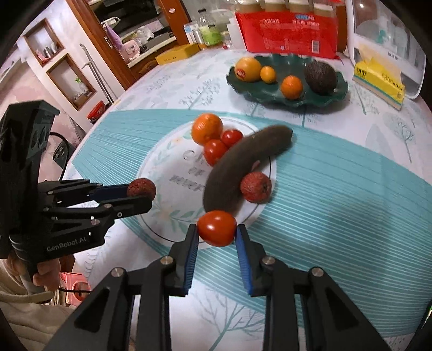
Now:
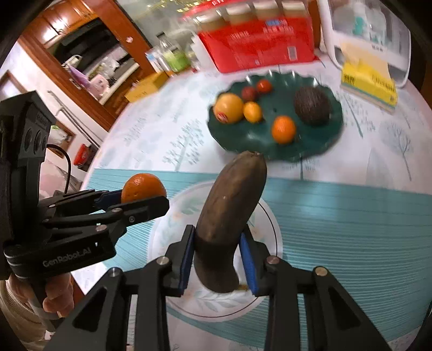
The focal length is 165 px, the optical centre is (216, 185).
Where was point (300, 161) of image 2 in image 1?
[303, 114]
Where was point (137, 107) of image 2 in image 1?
[164, 68]
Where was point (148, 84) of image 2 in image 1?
[180, 50]
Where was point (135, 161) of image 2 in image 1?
[152, 103]
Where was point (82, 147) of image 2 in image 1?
[99, 104]
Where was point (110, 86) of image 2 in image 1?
[140, 53]
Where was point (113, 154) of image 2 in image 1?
[132, 100]
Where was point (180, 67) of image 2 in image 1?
[212, 42]
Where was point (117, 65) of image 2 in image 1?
[151, 35]
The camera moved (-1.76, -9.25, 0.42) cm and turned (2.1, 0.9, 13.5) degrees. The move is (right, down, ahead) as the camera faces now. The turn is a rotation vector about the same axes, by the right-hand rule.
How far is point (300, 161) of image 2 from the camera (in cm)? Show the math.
Same point in image 1: (303, 114)
Lens distortion: too large to triangulate
Depth by eye ≈ 20.8 cm
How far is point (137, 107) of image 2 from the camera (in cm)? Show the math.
Same point in image 1: (164, 68)
Lens distortion: too large to triangulate
Depth by eye ≈ 52.6 cm
